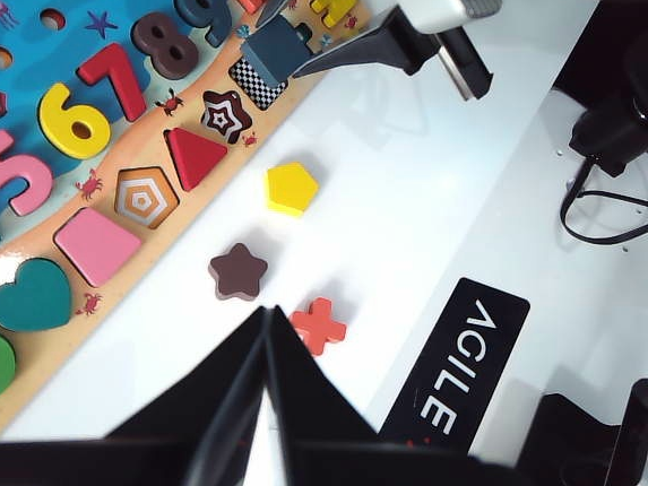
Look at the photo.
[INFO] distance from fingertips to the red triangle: 18.4 centimetres
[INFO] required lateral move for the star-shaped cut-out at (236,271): left
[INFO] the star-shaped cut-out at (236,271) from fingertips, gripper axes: left 3.3 centimetres, down 6.5 centimetres, forward 13.9 centimetres
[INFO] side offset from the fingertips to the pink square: left 10.1 centimetres
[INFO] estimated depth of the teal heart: 24.9 centimetres
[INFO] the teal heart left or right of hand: left
